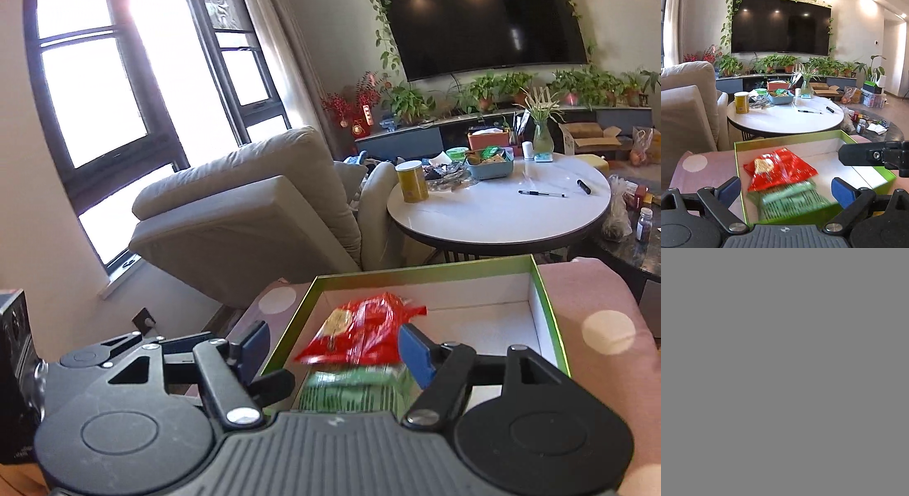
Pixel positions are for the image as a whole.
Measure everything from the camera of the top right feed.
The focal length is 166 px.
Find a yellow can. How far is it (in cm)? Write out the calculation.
Position in the image: (741, 102)
Opposite edges: (741, 91), (742, 114)
Span in pixels = √((742 − 741)² + (114 − 91)²) = 23 px
Physical span ≈ 13.1 cm
Distance = focal length × physical span ÷ span in pixels = 166 × 13.1 ÷ 23 = 94.5 cm
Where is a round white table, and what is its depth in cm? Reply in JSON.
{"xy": [785, 123], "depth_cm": 83.0}
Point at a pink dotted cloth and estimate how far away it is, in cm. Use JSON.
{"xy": [708, 167], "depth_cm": 36.6}
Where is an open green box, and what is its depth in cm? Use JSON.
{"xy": [785, 137], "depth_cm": 37.1}
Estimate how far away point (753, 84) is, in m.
2.25
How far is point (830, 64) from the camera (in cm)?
244.2
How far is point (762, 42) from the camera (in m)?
2.12
